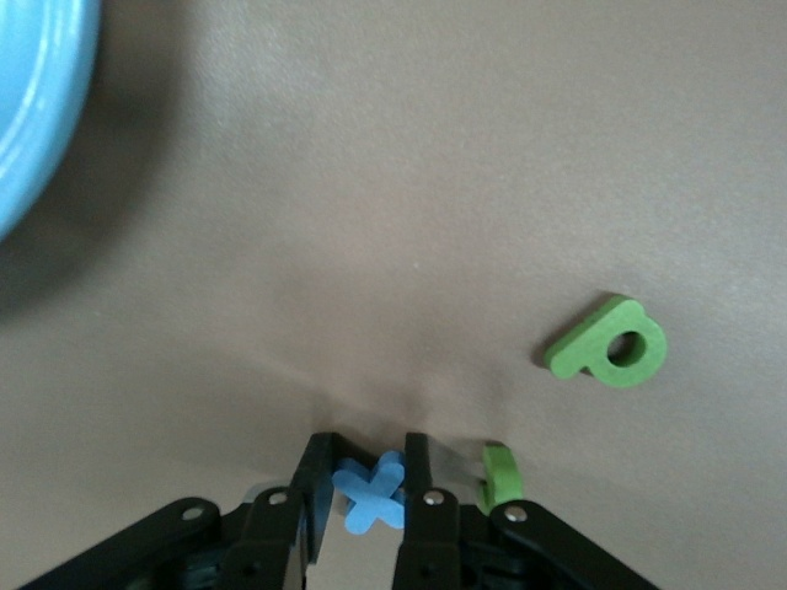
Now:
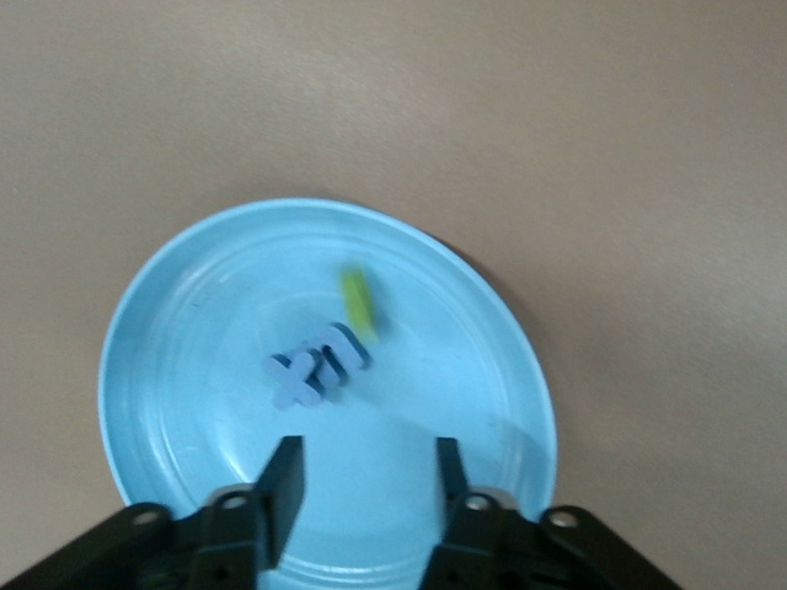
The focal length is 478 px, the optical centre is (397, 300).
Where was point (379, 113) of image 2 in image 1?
out of view
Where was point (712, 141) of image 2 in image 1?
out of view
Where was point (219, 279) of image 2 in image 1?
out of view
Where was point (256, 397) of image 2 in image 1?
out of view
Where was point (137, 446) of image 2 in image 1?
out of view
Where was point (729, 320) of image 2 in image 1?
out of view
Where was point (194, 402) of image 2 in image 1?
out of view
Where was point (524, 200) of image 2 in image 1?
out of view
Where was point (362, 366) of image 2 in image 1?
out of view
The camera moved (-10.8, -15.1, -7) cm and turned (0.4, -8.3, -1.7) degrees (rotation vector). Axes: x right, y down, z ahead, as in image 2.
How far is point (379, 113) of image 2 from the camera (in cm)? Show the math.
In image 1: out of view, so can't triangulate
Depth ≈ 19.3 cm
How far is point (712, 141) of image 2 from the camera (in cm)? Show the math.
In image 1: out of view, so can't triangulate
Depth ≈ 17.4 cm
